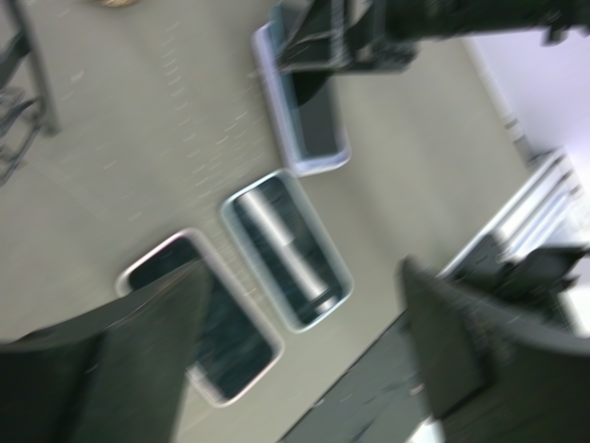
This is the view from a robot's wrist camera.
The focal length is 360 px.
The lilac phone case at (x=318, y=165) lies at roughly 14.8 inches from the camera.
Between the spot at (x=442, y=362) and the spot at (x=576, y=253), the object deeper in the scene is the spot at (x=576, y=253).
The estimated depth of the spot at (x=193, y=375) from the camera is 12.1 inches.
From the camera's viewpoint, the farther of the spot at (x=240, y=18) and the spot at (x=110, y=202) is the spot at (x=240, y=18).
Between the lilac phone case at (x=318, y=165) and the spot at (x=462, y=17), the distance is 7.1 inches.
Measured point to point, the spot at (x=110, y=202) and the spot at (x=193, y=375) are 6.4 inches apart.
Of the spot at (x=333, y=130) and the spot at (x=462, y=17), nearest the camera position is the spot at (x=462, y=17).
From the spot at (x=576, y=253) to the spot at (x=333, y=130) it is 10.4 inches.
